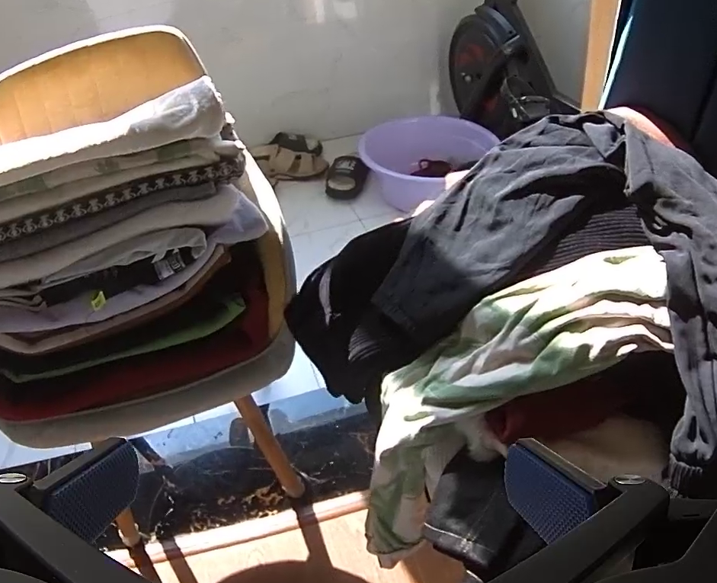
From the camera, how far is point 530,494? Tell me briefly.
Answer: The distance from the camera to point 530,494 is 113 millimetres.
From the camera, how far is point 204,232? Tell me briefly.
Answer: The distance from the camera to point 204,232 is 687 millimetres.
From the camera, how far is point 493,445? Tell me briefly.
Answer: The distance from the camera to point 493,445 is 525 millimetres.
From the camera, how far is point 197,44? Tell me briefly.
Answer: The distance from the camera to point 197,44 is 1719 millimetres.
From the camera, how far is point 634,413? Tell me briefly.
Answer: The distance from the camera to point 634,413 is 503 millimetres.
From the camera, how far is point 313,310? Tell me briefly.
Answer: The distance from the camera to point 313,310 is 710 millimetres.
